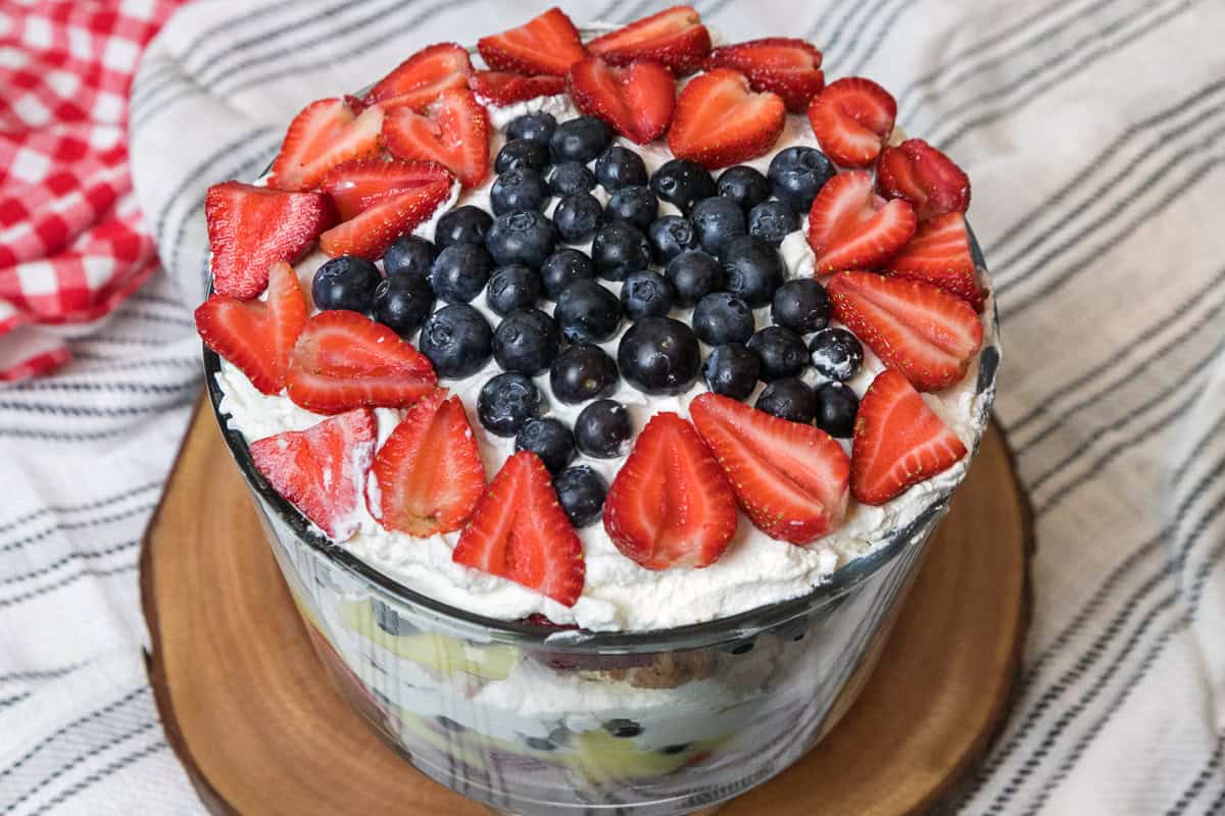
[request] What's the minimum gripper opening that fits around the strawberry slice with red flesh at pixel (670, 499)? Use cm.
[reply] 3.1 centimeters
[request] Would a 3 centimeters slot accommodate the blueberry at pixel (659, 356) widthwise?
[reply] yes
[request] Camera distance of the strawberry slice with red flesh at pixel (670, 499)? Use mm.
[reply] 436 millimeters
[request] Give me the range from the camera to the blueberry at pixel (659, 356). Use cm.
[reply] 45.1 centimeters
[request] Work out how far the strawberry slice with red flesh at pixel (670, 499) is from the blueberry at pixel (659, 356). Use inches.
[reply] 1.5 inches
